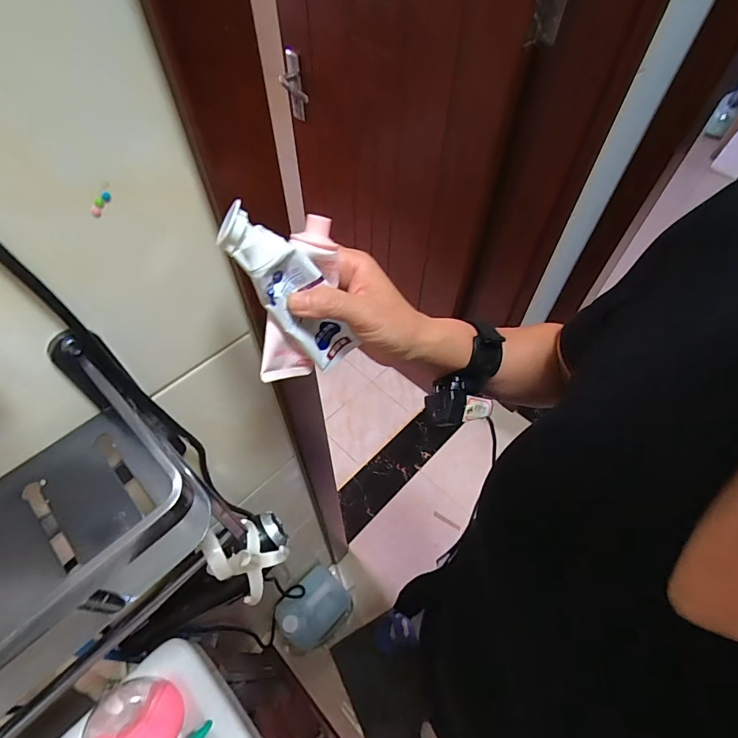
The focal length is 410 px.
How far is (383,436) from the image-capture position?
165.1 centimetres

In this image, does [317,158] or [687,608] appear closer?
[687,608]

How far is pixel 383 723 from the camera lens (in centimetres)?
107.7

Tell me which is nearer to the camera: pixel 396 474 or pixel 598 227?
pixel 598 227

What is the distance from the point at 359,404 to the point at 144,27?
151.8 centimetres

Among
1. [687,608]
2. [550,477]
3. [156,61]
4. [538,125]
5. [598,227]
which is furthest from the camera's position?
[598,227]

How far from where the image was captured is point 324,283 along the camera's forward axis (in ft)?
0.96

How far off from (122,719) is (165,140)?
61.3cm

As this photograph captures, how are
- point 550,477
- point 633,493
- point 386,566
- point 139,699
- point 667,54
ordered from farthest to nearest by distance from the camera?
point 386,566 > point 667,54 > point 139,699 > point 550,477 > point 633,493

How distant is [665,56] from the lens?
74.4 centimetres

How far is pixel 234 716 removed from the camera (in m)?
0.51

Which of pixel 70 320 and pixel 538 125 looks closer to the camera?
pixel 70 320

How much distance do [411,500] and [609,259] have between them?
97.8 centimetres

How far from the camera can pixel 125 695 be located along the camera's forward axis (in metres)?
0.49

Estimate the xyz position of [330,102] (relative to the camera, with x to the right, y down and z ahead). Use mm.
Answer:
(-111, -766, 1189)

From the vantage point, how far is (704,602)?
160 mm

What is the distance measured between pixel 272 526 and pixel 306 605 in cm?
58.9

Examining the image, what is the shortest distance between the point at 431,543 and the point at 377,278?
1.26 metres

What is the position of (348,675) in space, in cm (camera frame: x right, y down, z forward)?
(-5.7, 87.0, 117.4)

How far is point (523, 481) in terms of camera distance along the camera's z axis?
1.438 feet

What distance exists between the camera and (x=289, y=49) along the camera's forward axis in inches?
45.56

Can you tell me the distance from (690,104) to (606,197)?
21.1 cm

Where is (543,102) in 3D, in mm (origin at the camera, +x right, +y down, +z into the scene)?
(372, -569, 881)
